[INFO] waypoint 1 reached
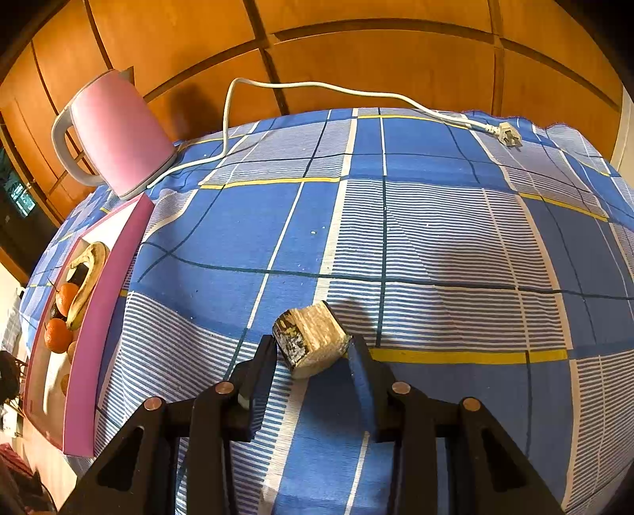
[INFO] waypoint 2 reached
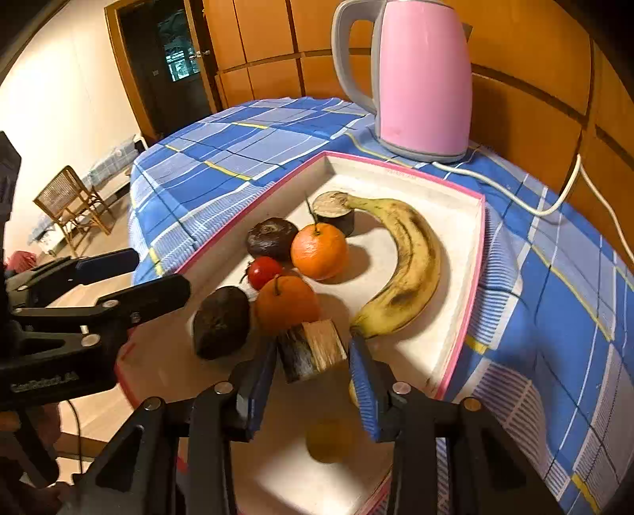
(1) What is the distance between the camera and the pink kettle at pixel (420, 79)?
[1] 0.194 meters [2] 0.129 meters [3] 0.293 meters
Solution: [1]
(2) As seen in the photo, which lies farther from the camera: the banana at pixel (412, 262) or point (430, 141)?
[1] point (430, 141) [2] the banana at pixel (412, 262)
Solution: [1]
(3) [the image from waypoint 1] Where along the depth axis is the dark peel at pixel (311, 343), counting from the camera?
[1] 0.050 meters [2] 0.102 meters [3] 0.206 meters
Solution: [2]
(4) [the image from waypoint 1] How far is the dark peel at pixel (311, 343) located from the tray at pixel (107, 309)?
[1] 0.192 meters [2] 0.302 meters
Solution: [1]
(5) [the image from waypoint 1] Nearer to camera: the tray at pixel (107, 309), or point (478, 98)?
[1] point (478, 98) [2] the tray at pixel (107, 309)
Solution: [2]
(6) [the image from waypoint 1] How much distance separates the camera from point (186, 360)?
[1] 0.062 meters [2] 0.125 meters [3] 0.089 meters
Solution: [2]
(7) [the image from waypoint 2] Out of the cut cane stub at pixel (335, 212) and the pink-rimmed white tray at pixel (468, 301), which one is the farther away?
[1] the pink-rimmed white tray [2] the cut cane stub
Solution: [2]
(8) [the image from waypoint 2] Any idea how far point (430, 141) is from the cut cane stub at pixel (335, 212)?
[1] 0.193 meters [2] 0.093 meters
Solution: [1]
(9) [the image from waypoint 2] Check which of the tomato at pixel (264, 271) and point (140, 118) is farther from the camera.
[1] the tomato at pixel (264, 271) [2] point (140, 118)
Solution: [2]
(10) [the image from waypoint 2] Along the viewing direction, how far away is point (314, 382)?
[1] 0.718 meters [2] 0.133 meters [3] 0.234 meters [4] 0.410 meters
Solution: [2]
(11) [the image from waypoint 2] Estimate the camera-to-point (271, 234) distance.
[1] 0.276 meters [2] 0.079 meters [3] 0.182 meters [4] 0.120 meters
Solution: [3]
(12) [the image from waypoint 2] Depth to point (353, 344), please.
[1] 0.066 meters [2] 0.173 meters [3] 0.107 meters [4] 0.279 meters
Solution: [3]
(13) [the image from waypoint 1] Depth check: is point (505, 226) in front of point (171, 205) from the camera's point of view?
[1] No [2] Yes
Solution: [2]
